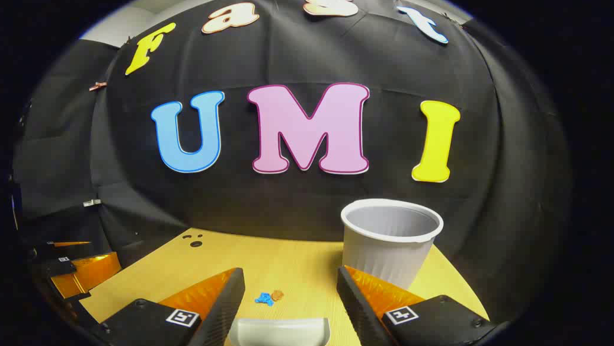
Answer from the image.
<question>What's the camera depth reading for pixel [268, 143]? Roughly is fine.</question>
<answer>56 cm.</answer>
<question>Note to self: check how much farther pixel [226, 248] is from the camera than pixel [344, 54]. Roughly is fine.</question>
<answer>15 cm.</answer>
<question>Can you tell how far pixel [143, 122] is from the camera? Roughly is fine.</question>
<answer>53 cm.</answer>
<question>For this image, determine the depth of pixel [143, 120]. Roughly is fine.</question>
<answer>53 cm.</answer>
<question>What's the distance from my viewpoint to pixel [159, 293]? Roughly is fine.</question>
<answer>30 cm.</answer>
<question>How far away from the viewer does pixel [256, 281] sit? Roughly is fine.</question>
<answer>44 cm.</answer>
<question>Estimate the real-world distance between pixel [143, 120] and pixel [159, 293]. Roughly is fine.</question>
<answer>72 cm.</answer>
